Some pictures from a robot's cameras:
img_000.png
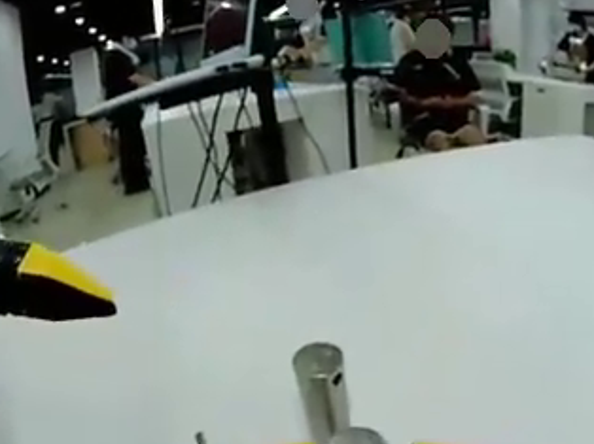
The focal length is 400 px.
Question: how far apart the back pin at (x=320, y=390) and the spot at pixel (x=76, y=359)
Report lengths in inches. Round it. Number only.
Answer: 8

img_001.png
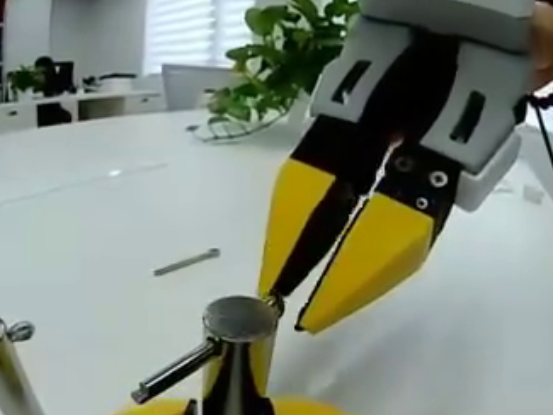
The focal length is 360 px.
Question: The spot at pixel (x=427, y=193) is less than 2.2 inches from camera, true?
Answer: No

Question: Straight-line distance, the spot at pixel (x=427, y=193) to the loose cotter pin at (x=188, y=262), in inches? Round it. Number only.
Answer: 7

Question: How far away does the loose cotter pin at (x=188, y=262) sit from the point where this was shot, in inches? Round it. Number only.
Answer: 9

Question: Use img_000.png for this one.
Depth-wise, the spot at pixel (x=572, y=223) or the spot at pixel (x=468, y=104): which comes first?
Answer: spot at pixel (x=572, y=223)

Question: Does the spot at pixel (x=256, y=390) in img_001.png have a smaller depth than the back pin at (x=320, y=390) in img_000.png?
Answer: Yes

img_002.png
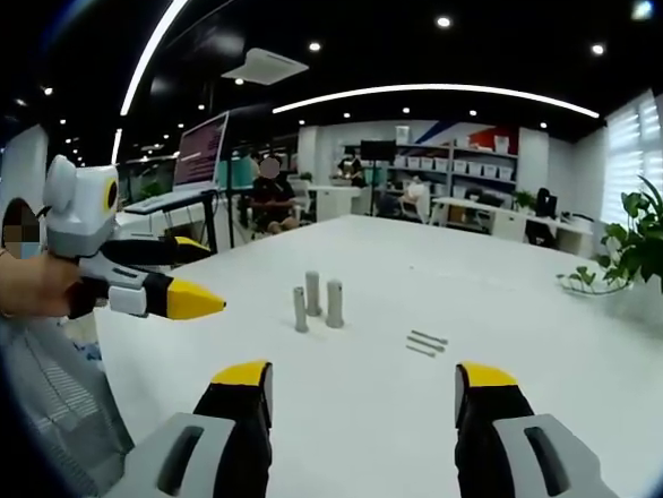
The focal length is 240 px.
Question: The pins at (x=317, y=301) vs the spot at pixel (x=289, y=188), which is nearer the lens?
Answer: pins at (x=317, y=301)

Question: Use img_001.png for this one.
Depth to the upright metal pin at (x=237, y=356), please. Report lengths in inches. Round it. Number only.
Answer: 3

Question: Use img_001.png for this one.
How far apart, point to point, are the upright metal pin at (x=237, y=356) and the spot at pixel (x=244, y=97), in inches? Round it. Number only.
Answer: 28

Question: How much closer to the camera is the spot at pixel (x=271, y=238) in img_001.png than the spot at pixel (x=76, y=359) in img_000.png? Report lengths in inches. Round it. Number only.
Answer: 5

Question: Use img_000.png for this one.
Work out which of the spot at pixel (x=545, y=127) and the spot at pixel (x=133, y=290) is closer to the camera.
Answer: spot at pixel (x=133, y=290)

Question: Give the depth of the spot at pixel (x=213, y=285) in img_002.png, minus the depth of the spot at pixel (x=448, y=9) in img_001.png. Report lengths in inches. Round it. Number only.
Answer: 13

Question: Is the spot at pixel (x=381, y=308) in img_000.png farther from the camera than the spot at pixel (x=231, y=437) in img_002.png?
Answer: Yes

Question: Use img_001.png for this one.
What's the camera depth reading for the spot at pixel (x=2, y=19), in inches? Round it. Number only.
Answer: 141

